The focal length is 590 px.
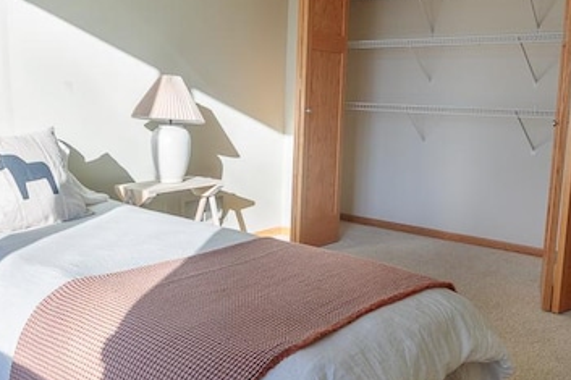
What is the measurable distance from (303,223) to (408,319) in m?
2.49

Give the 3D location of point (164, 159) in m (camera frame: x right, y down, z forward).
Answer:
(-0.68, -0.17, 3.27)

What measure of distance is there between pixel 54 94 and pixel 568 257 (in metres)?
2.78

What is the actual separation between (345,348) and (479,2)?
3.62 m

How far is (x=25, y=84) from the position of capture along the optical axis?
9.29ft

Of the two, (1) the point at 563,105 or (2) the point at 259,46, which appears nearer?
(1) the point at 563,105

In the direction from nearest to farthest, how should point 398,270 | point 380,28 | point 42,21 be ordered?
point 398,270 → point 42,21 → point 380,28

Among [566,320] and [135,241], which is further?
[566,320]

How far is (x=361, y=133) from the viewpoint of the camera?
5064 millimetres

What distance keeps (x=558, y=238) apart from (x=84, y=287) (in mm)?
2458

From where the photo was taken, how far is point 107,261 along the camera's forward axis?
76.0 inches

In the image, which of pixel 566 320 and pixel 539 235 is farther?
pixel 539 235

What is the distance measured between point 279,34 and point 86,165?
189cm

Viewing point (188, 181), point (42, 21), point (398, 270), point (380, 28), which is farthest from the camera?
point (380, 28)

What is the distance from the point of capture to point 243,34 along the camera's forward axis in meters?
4.07

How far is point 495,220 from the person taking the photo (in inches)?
175

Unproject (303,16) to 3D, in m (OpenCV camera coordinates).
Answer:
(0.11, -1.12, 3.82)

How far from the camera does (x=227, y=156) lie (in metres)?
4.06

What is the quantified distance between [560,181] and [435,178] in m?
1.56

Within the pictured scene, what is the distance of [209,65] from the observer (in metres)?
3.83

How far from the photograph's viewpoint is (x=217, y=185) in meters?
3.39

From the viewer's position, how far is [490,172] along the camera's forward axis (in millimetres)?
4441

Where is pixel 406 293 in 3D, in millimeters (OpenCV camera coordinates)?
(344, 296, 1729)
